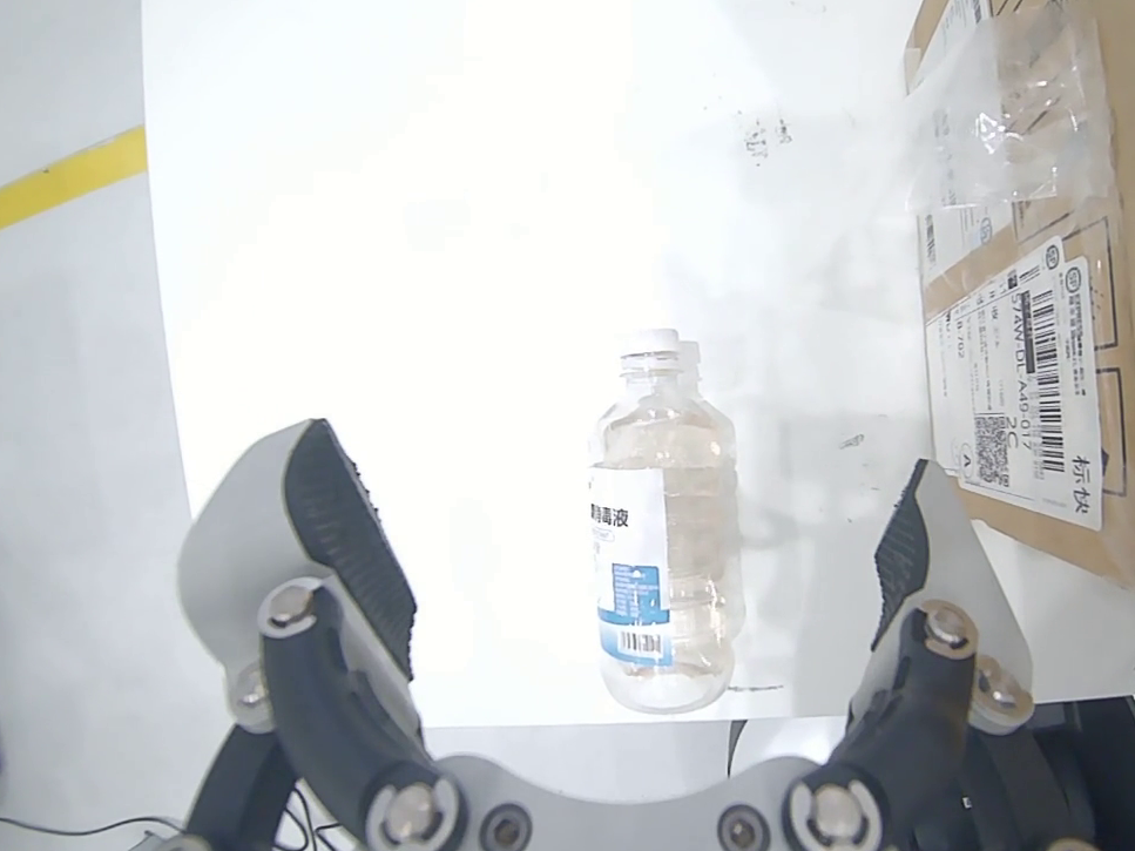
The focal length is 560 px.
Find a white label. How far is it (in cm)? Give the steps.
Position in the image: (1013, 394)
Edges: (1005, 271), (1021, 505)
Apparent span = sqrt((1021 - 1005)^2 + (505 - 271)^2) = 235 px
True span ≈ 8.0 cm
Distance = focal length * true span / apparent span = 560 * 8.0 / 235 = 19.1 cm
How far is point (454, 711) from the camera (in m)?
0.351
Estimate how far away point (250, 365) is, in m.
0.360
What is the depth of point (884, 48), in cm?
28.2
